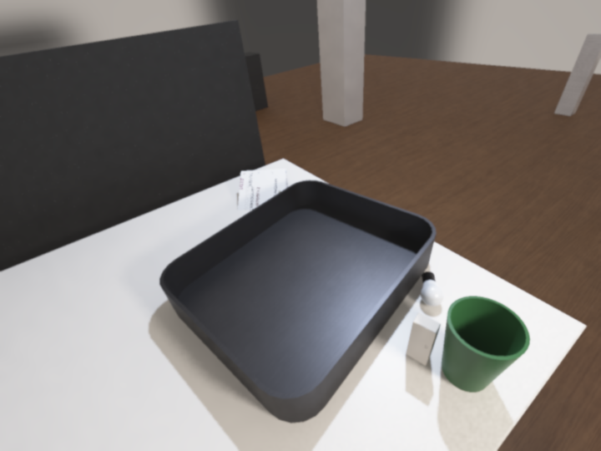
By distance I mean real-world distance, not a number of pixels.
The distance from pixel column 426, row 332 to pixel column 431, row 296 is 0.086 m.
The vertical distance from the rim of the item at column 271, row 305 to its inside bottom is 0.053 m.
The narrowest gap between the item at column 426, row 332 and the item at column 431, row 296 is 0.058 m.
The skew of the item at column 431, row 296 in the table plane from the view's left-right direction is 80°.
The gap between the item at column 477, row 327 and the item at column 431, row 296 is 0.052 m.
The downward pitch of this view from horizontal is 38°.
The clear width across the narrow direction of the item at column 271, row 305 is 0.260 m.
